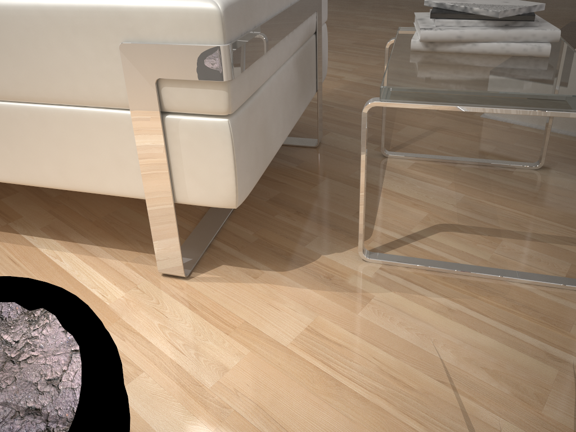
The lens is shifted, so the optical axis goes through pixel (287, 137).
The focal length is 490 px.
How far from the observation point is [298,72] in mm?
1292

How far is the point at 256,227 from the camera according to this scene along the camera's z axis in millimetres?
1206

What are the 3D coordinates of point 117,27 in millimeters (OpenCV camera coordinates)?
(-290, -187, 841)

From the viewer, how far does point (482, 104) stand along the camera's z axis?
2.86 feet

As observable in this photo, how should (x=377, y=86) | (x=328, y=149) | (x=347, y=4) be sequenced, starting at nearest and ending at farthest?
1. (x=328, y=149)
2. (x=377, y=86)
3. (x=347, y=4)

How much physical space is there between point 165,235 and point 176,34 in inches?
16.4

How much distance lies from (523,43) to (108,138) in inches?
34.6

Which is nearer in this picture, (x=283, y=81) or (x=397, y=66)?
(x=397, y=66)

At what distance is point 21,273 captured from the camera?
1077 millimetres

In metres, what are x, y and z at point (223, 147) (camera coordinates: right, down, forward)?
(-0.12, 0.02, 0.88)

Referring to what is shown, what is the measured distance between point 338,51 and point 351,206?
1.64m

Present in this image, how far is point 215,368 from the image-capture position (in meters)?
0.83

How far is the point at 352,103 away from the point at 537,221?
36.7 inches

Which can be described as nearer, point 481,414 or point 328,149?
point 481,414

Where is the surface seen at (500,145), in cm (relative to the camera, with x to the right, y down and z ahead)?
(68, 3, 158)

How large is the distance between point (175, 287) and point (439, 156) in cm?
88

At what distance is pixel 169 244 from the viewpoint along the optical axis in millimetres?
1002

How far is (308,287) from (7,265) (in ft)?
2.23

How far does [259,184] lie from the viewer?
1401 mm

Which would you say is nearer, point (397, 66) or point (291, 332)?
point (291, 332)

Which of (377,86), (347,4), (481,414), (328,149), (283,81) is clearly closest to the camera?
(481,414)

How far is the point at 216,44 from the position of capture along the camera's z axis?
806 mm

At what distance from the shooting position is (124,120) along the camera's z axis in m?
0.91
